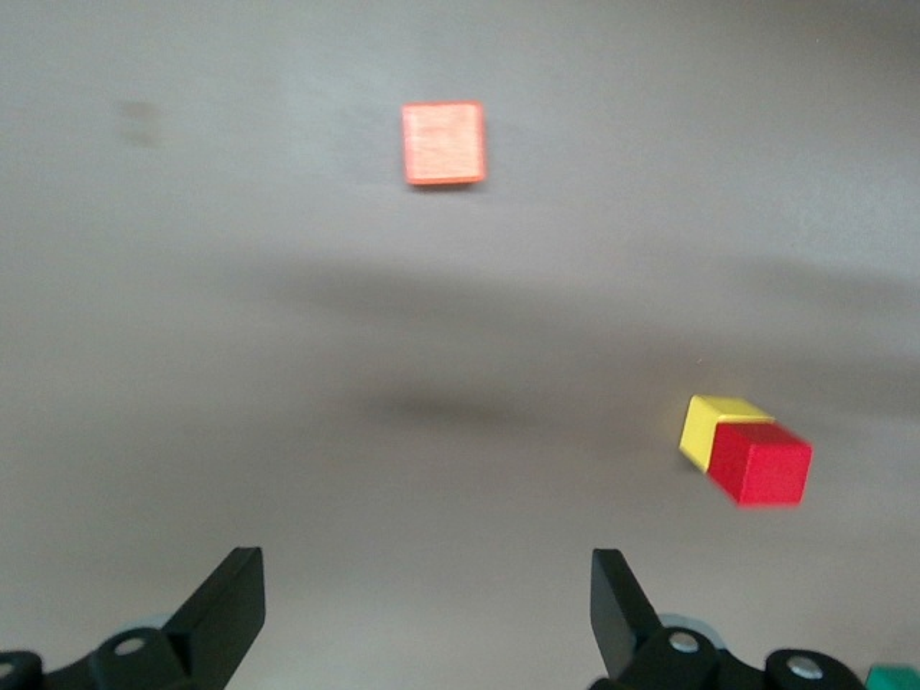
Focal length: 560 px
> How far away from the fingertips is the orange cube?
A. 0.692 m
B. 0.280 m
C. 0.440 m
B. 0.280 m
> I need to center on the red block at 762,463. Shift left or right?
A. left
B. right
B. right
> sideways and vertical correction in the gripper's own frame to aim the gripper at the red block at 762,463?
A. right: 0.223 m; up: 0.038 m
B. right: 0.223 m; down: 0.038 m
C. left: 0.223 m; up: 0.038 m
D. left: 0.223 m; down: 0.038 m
B. right: 0.223 m; down: 0.038 m
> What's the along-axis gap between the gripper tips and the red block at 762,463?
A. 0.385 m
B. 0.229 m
B. 0.229 m
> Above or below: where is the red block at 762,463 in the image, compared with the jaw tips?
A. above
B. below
A. above
